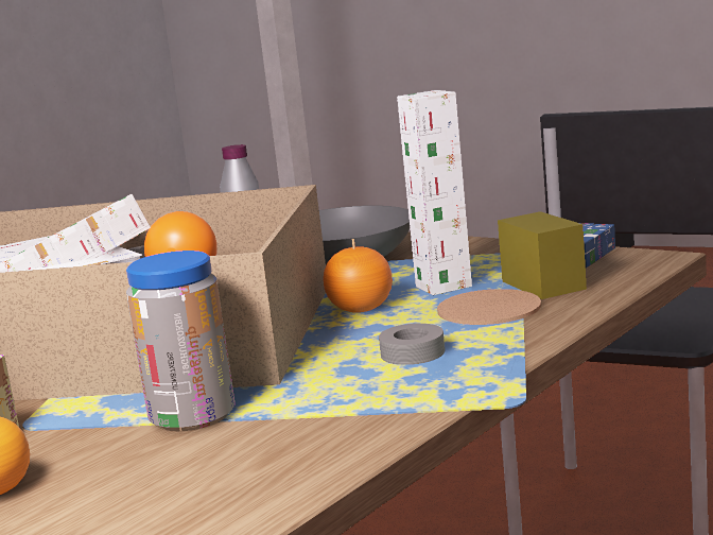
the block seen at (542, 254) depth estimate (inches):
43.3
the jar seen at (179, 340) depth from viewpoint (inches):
33.5
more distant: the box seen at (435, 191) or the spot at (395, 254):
spot at (395, 254)
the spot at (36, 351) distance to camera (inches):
38.4
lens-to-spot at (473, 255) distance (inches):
51.6
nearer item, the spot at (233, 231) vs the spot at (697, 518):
spot at (233, 231)
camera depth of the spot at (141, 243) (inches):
49.2
